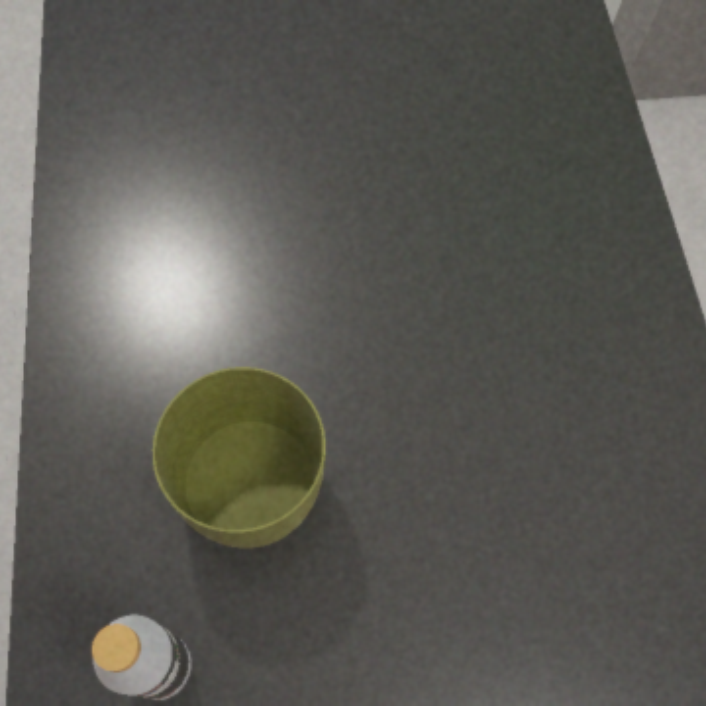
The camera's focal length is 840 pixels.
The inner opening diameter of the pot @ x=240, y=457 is 13.5 centimeters.
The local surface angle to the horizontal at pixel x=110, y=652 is 0 degrees.
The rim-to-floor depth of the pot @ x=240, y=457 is 10.6 centimeters.
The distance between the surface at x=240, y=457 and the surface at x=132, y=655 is 25.3 centimeters.
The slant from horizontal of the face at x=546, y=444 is 0 degrees.
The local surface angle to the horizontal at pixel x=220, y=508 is 0 degrees.
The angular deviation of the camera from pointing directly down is 24 degrees.
